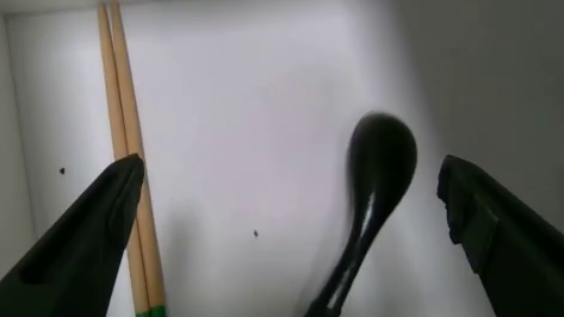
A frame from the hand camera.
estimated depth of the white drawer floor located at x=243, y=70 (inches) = 8.3
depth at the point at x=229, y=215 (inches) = 7.7
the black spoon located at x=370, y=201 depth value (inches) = 7.6
